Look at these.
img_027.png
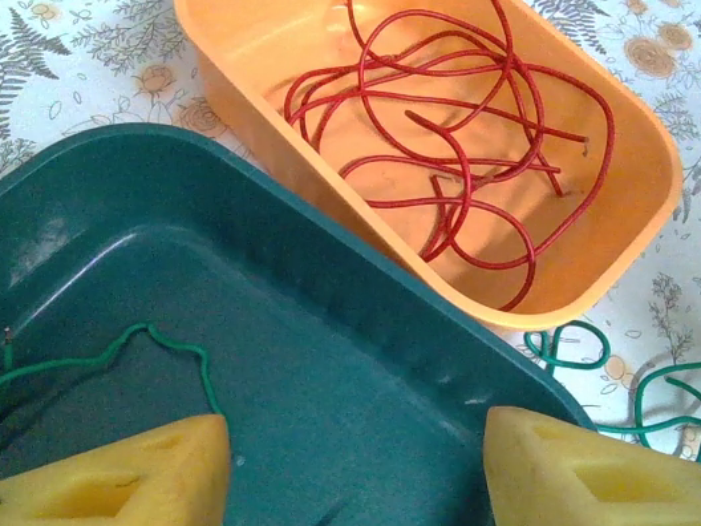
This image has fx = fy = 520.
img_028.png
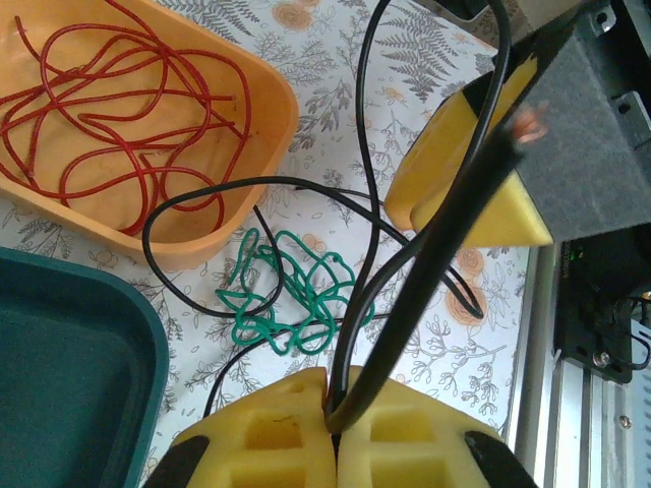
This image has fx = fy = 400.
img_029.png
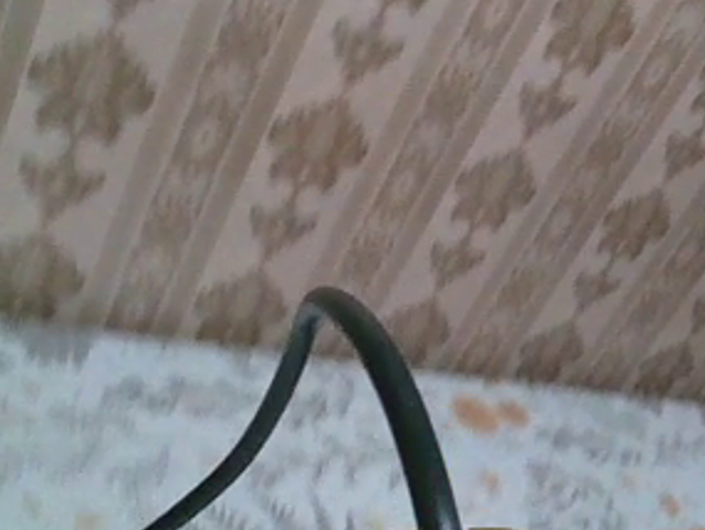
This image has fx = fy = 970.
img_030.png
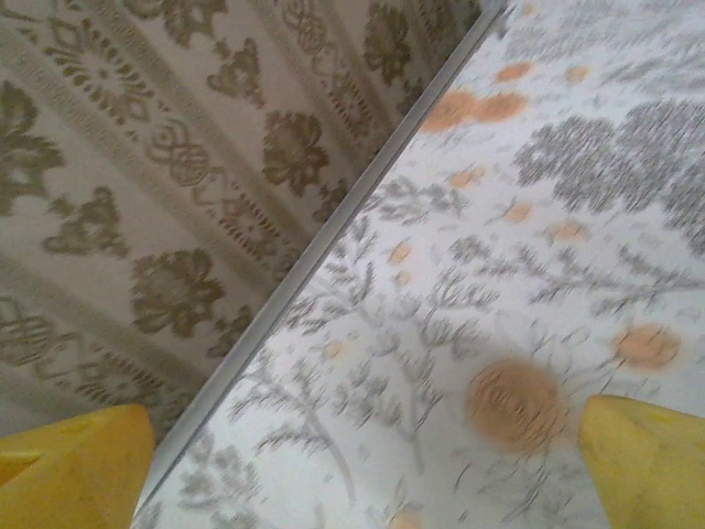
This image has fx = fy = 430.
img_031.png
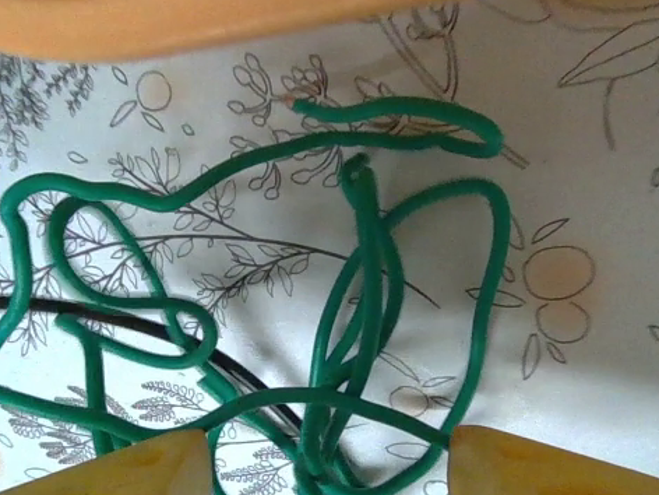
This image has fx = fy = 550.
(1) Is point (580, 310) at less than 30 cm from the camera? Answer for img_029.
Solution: no
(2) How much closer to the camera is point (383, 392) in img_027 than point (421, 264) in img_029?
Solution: 46.4 cm
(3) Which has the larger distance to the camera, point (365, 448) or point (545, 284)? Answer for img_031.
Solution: point (365, 448)
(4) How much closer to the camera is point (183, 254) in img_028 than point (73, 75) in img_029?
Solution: 32.3 cm
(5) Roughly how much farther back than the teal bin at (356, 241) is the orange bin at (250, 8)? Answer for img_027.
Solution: 8.8 cm
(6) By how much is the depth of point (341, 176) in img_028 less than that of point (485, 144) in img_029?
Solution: 30.9 cm
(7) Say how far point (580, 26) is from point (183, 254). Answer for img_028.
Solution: 19.3 cm
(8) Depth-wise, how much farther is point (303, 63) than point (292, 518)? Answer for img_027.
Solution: 9.8 cm
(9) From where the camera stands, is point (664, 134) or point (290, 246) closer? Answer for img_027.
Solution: point (290, 246)
